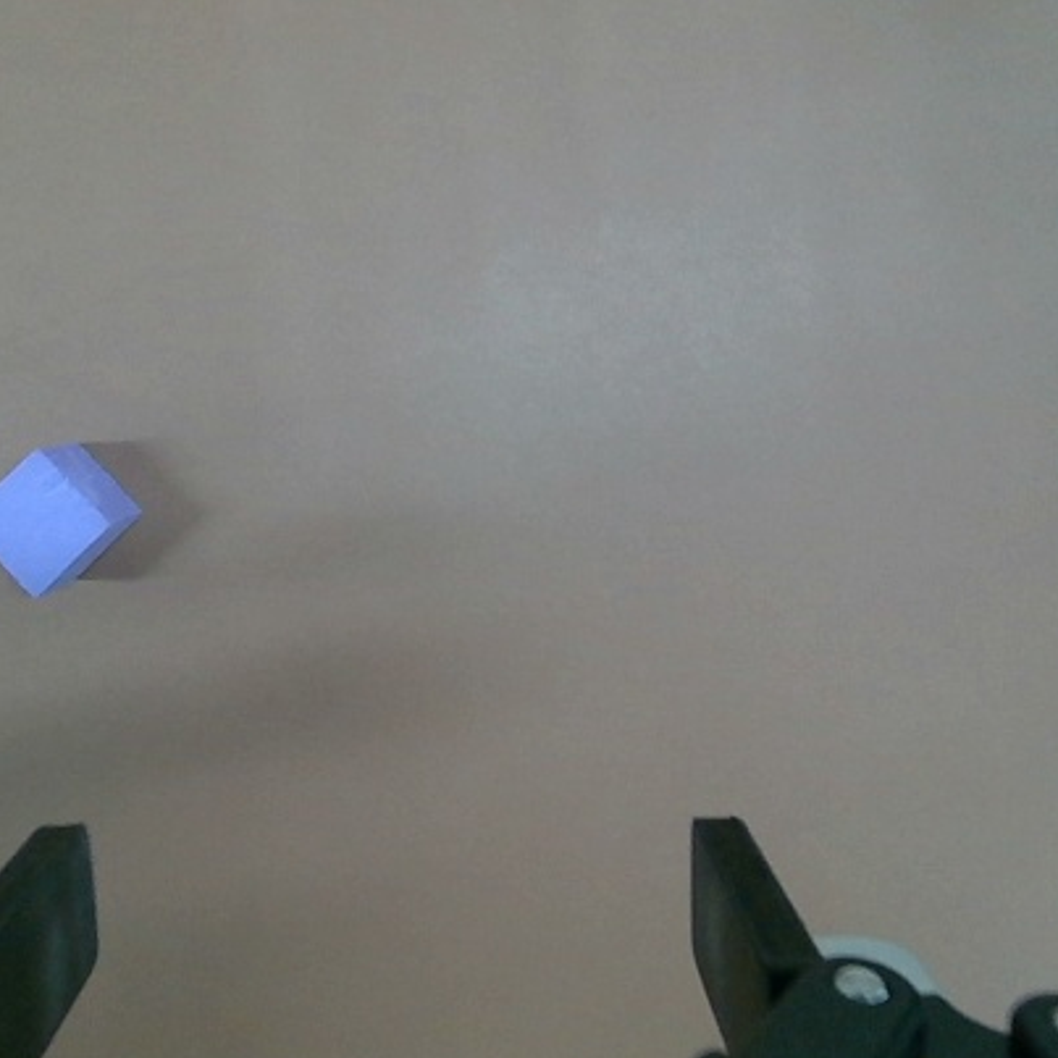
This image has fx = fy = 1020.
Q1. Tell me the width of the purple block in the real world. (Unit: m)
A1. 0.073

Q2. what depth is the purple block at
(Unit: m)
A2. 0.548

